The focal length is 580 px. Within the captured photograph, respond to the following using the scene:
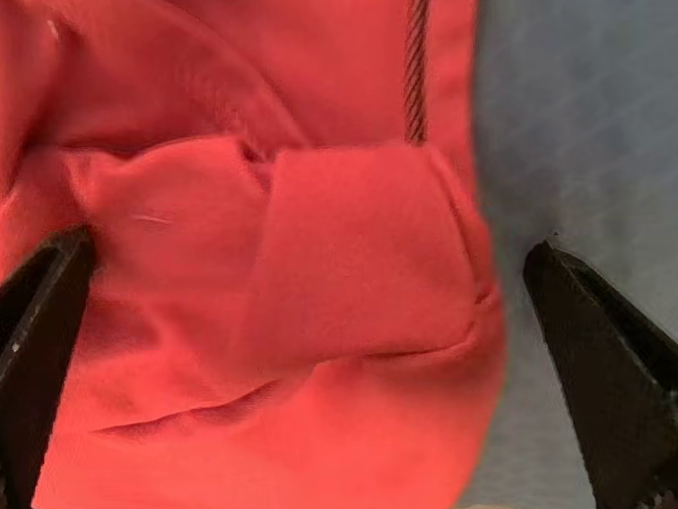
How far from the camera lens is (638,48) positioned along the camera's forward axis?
12.0 cm

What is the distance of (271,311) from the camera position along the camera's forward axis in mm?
114

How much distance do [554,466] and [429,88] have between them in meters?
0.106

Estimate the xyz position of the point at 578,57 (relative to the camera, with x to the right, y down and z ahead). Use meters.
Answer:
(0.045, -0.038, 0.121)

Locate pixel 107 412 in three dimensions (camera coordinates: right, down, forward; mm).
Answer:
(-55, 37, 130)

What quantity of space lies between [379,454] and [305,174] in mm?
66

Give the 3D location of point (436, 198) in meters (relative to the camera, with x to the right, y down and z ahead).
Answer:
(0.018, -0.011, 0.118)

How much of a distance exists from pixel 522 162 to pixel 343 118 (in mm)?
40

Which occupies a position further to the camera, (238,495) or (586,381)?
(238,495)

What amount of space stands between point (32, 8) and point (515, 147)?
3.97 inches

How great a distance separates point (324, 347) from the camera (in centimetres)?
11.8

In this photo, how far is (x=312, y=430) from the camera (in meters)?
0.130

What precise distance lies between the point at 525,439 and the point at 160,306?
0.329 feet

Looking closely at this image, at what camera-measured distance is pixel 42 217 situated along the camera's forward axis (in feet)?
0.389

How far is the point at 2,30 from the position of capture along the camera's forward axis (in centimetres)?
10.7

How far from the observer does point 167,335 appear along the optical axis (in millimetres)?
123

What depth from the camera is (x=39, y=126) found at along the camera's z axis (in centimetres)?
11.8

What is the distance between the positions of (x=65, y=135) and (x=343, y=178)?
60 mm

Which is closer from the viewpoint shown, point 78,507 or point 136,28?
point 136,28

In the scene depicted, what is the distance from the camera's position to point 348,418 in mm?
128

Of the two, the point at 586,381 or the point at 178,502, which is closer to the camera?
the point at 586,381
